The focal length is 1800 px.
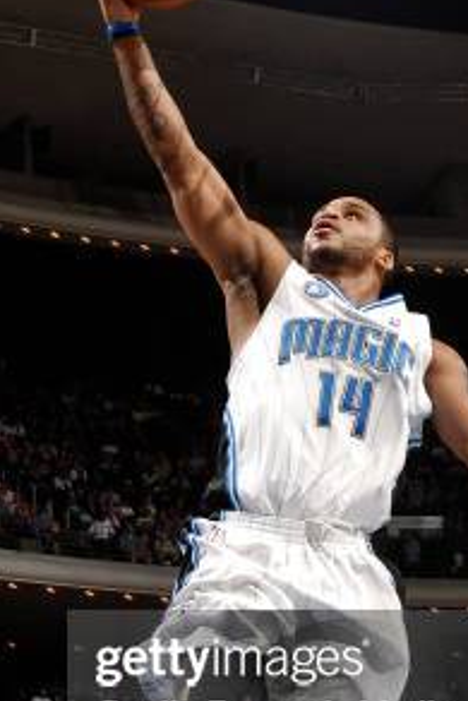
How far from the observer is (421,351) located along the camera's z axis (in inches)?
162

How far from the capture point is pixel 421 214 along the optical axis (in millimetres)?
28170

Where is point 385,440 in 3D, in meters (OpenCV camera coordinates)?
(0.34, 0.20, 4.00)

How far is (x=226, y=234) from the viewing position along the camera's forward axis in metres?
3.95

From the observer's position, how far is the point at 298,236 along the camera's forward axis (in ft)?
83.3

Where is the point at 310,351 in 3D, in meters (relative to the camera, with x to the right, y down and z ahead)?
(0.17, 0.00, 3.97)

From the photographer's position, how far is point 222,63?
82.4 ft

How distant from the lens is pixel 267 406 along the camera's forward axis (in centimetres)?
391

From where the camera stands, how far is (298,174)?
27498 mm

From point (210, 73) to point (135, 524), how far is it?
6385 millimetres

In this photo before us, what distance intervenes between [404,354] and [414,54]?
2186cm

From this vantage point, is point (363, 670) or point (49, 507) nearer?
point (363, 670)

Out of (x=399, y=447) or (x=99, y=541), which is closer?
(x=399, y=447)

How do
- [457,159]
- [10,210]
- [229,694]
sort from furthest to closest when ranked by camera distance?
[457,159] → [10,210] → [229,694]

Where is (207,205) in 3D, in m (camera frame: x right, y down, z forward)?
(-0.06, -0.31, 3.86)

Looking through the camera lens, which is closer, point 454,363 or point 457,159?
point 454,363

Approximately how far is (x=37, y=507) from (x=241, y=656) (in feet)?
65.0

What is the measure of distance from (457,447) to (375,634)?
1.96ft

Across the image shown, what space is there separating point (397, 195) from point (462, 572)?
265 inches

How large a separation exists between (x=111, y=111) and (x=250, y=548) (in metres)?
22.2

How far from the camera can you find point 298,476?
12.7 ft

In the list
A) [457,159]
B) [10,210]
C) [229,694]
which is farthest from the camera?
[457,159]

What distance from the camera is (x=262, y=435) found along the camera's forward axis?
390cm
